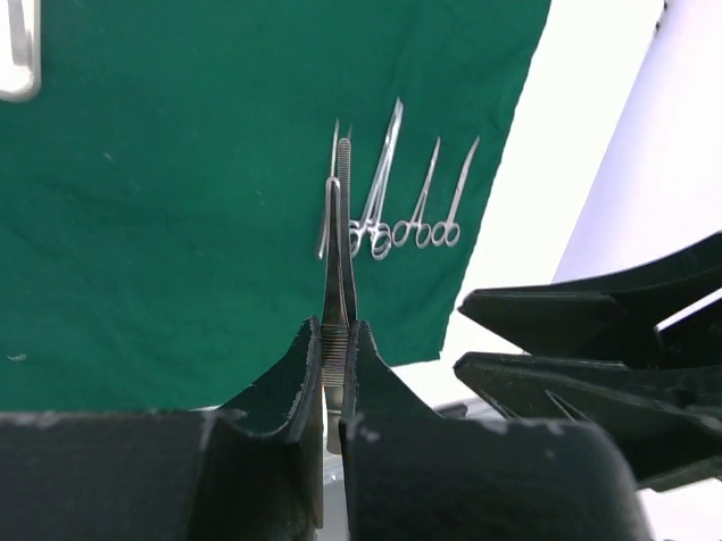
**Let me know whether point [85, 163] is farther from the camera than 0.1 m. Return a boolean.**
True

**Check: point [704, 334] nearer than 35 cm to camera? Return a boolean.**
True

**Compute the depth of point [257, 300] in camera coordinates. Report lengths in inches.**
Approximately 16.8 in.

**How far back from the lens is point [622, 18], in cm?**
Approximately 63.6 cm.

